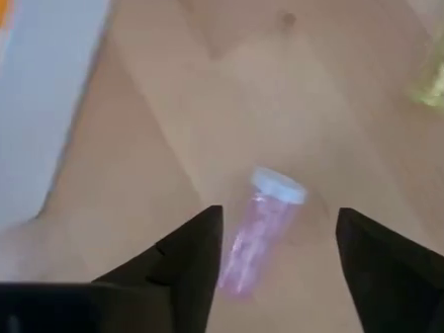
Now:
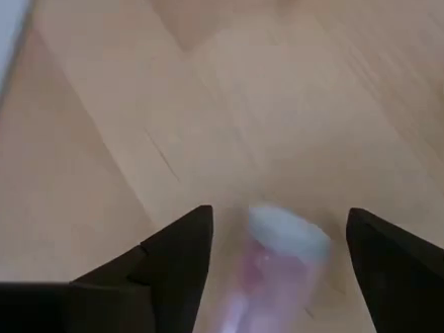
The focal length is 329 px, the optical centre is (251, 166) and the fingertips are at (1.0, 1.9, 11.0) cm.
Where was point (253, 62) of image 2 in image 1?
[262, 70]
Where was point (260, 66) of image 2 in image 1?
[267, 73]
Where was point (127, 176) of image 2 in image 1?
[177, 152]
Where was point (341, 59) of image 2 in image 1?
[323, 70]
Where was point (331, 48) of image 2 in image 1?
[317, 61]
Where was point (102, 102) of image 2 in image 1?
[159, 97]
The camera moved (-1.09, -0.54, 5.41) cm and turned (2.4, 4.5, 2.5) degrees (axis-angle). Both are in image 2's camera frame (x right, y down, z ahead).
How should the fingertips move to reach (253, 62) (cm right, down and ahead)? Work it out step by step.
Match in image 1: (262, 70)
Lens distortion: small
Without the rotation = (262, 70) rotated by (-2.4, -4.5, -2.5) degrees = (232, 85)
Disparity in y = 85 - 62 = 23 px
Pixels from centre = 85 - 166 = -81 px
Depth = (focal length × move down - pixels from centre × move ahead) / disparity = (329 × (-0.54) - (-81) × 5.41) / 23 = (-177.66 - (-438.21)) / 23 = 260.55 / 23 = 11.3 cm
Right of the camera = (x - centre x) × depth / focal length = (253 - 251) × 11.3 / 329 = 0.1 cm
Down from the camera = (y - centre y) × depth / focal length = (62 - 166) × 11.3 / 329 = -3.6 cm
From the fingertips = (right, down, depth) - fingertips = (0.1, -3.6, 11.3) - (1.0, 1.9, 11.0) = (-0.9, -5.5, 0.3) cm
Between the fingers? no
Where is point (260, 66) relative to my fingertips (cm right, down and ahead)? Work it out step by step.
Match in image 1: (267, 73)
Lens distortion: small
Without the rotation = (267, 73) rotated by (-2.4, -4.5, -2.5) degrees = (237, 88)
Disparity in x = 237 - 260 = -23 px
Pixels from centre = 237 - 251 = -14 px
Depth = (focal length × move right - pixels from centre × move ahead) / disparity = (329 × (-1.09) - (-14) × 5.41) / (-23) = (-358.61 - (-75.74)) / (-23) = -282.87 / (-23) = 12.3 cm
Right of the camera = (x - centre x) × depth / focal length = (260 - 251) × 12.3 / 329 = 0.3 cm
Down from the camera = (y - centre y) × depth / focal length = (66 - 166) × 12.3 / 329 = -3.7 cm
From the fingertips = (right, down, depth) - fingertips = (0.3, -3.7, 12.3) - (1.0, 1.9, 11.0) = (-0.7, -5.6, 1.3) cm
Between the fingers? no
